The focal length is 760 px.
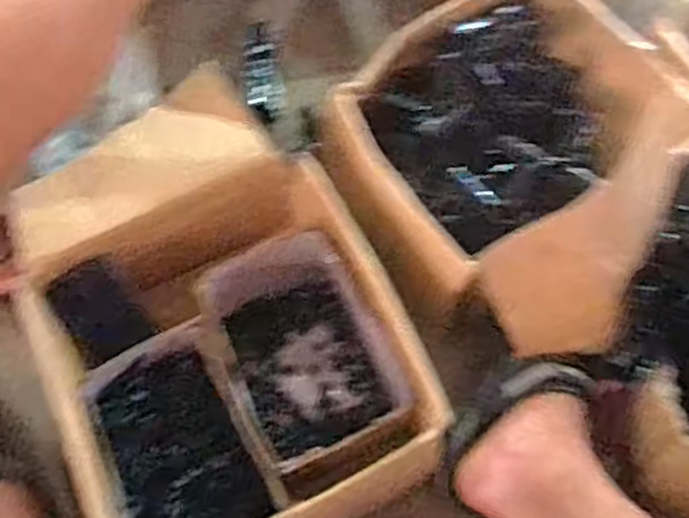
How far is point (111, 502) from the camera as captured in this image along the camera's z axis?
2.067 ft

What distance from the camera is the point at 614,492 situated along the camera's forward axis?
0.62m

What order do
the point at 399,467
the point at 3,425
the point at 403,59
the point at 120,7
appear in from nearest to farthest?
the point at 120,7, the point at 399,467, the point at 3,425, the point at 403,59

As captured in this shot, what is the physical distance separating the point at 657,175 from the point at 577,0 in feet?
0.90

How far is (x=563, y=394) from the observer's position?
0.68 m

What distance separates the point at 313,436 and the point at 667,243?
1.245ft

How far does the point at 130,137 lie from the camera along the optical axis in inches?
32.01

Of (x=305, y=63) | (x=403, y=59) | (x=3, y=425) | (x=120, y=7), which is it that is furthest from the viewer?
(x=305, y=63)

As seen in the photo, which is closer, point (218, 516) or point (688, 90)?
point (218, 516)

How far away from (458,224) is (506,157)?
0.10 meters

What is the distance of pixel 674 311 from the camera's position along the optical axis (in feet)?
2.22

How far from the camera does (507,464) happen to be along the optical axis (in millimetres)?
673

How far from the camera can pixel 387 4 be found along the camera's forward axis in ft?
3.24

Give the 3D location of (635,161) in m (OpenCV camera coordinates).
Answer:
(0.251, -0.084, 0.653)

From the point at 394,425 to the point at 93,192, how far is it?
0.39m

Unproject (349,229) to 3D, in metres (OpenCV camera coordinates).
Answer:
(0.005, -0.029, 0.749)

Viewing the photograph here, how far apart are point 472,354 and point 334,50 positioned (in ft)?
1.49

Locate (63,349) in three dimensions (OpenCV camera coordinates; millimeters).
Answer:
(-261, 84, 698)

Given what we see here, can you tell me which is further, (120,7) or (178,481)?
(178,481)

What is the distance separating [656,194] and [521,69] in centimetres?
22.7

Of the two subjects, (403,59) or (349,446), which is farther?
(403,59)

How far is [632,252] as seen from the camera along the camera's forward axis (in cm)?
66.5

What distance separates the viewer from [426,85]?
819 millimetres
